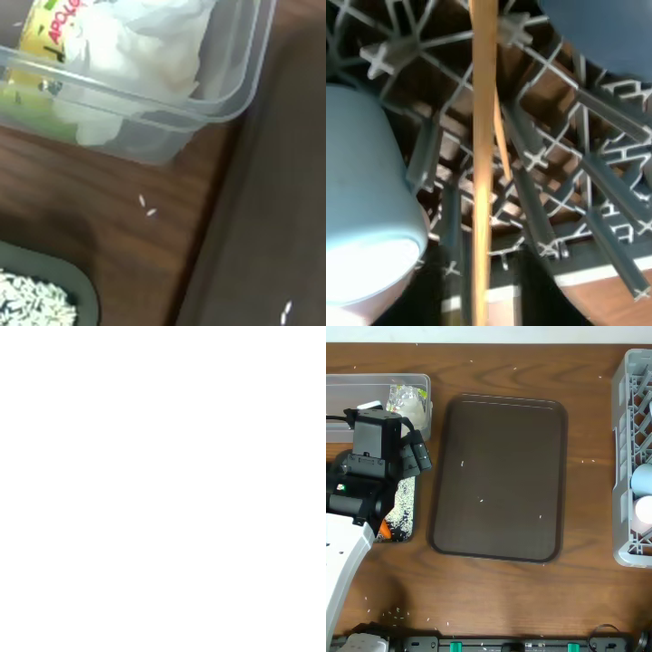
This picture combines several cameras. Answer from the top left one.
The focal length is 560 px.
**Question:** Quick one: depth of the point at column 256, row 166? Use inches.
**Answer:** 13.5 inches

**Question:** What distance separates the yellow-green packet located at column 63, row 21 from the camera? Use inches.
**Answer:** 11.5 inches

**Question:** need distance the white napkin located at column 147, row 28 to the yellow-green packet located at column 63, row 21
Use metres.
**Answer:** 0.047 metres

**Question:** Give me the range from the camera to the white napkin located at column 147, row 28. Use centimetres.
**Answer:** 27.9 centimetres

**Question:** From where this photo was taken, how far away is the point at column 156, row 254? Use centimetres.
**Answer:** 31.3 centimetres

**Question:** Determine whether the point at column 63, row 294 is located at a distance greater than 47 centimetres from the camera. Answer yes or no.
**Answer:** no

